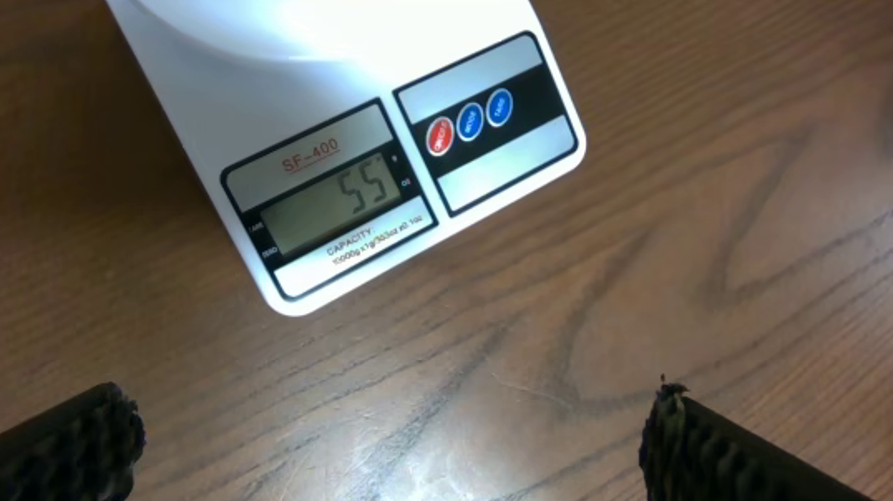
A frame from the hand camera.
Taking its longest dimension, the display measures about 5.1 cm.
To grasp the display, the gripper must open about 1.9 cm.
